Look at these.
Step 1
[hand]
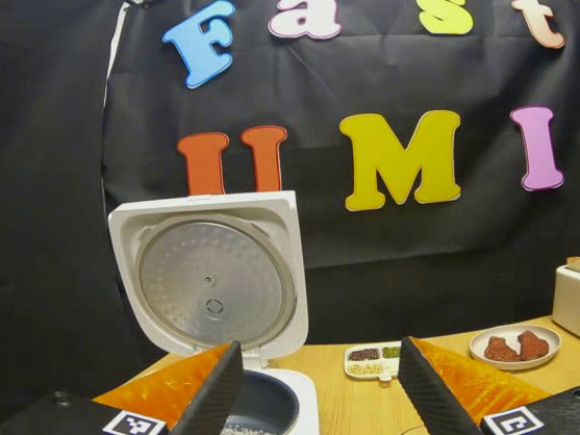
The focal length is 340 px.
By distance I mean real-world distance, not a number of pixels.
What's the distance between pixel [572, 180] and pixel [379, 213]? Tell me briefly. Estimated: 62.6cm.
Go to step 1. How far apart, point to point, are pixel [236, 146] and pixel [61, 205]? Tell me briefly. ~53.4cm
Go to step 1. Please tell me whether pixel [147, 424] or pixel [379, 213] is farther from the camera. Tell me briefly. I think pixel [379, 213].
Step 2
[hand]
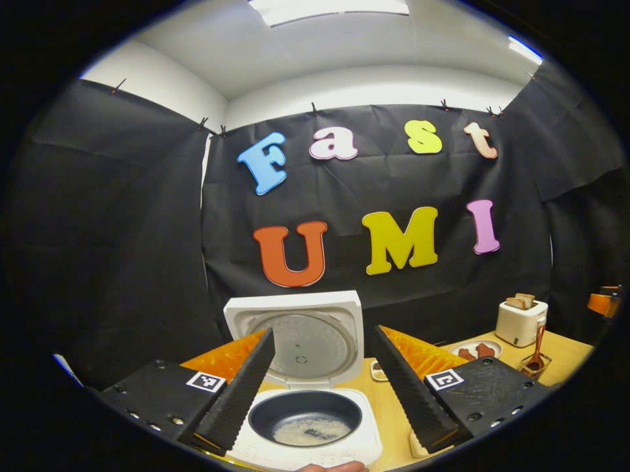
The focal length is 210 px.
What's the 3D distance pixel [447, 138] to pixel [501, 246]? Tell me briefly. About 66.3cm.
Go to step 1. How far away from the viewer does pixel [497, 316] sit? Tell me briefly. Approximately 80.8cm.
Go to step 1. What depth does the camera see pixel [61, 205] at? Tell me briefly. I'd say 75.4cm.
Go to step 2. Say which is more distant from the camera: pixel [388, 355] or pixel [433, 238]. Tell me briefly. Looks like pixel [433, 238].
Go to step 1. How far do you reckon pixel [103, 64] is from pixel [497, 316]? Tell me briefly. Straight line: 152.2cm.
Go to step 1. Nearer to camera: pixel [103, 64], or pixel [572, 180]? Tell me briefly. I'd say pixel [572, 180].
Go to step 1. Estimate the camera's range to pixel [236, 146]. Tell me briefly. Around 89.1cm.
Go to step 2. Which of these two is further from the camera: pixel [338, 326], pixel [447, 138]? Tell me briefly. Pixel [447, 138], I'd say.
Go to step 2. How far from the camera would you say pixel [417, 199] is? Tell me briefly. That's 80.3cm.
